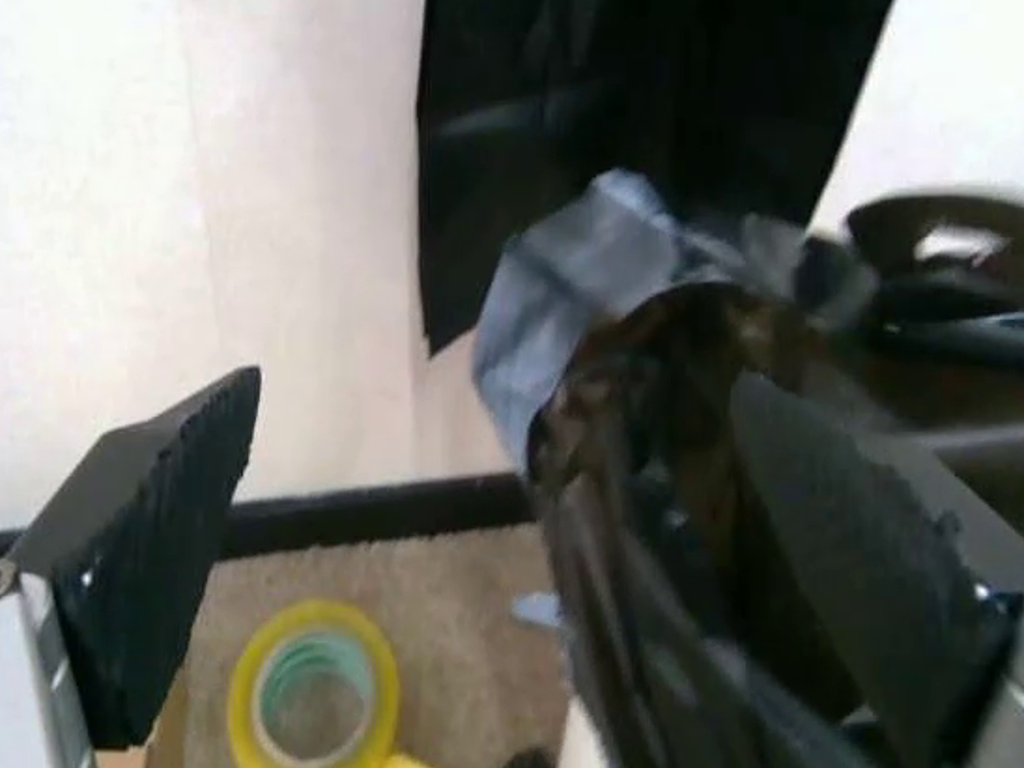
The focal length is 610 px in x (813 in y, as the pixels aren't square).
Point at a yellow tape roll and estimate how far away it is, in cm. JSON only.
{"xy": [341, 625], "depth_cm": 47.5}
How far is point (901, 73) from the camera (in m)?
0.45
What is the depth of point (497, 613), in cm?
54.2
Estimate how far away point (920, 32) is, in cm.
43.8
